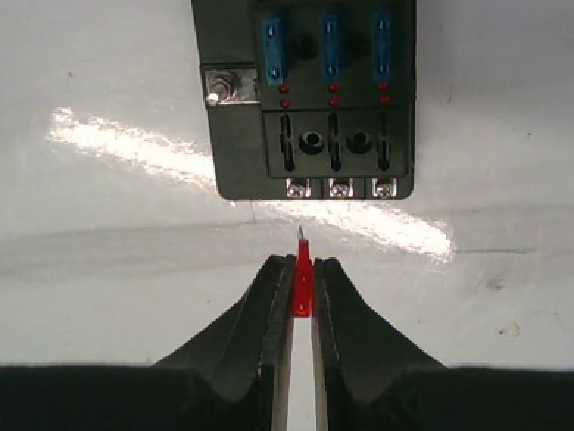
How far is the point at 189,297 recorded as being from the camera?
0.800ft

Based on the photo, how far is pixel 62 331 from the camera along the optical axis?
0.866 feet

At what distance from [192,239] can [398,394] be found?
202 millimetres

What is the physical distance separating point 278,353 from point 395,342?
0.062 ft

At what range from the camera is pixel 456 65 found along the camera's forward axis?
183mm

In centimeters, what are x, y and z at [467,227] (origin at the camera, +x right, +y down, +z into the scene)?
(6.6, 0.4, 20.9)

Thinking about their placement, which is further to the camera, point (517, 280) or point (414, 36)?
point (517, 280)

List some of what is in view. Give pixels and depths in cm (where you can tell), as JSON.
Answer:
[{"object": "tiny red fuse", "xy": [302, 287]}, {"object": "fuse box", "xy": [306, 72], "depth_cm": 17.2}]

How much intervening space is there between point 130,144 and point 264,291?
4.79 inches

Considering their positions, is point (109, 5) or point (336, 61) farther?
point (109, 5)

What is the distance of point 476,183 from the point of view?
200 mm

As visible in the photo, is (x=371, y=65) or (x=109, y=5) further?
(x=109, y=5)

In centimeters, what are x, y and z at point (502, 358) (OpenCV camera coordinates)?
(8.8, 5.8, 23.3)

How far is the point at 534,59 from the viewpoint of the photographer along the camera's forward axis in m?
0.178

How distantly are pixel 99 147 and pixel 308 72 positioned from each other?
9.1 cm

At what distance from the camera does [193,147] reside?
0.212 meters

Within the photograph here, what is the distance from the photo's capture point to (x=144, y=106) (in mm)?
207

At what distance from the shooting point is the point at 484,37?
177 mm
